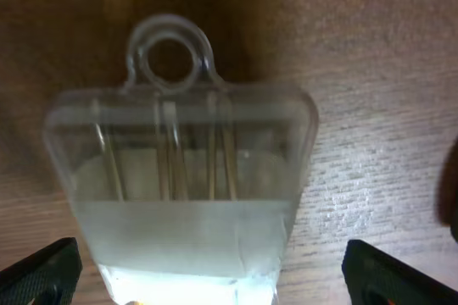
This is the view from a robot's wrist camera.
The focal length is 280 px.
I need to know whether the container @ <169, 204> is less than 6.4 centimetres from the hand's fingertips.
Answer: Yes
